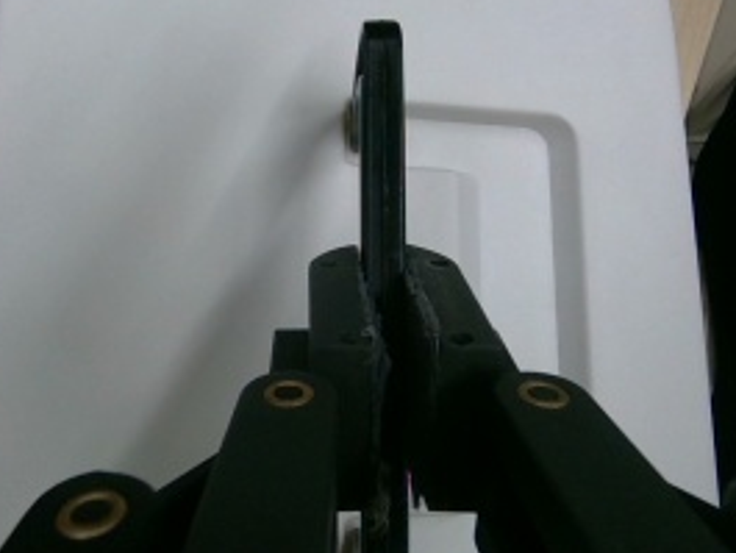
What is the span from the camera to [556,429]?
70 millimetres

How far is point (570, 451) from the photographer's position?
2.64 inches

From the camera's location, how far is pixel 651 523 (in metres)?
0.058

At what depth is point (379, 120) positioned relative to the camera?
0.084 m

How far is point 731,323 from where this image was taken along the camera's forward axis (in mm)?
417

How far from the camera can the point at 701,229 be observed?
0.444 meters

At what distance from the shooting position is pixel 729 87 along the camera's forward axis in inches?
19.30

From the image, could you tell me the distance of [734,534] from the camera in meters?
0.063
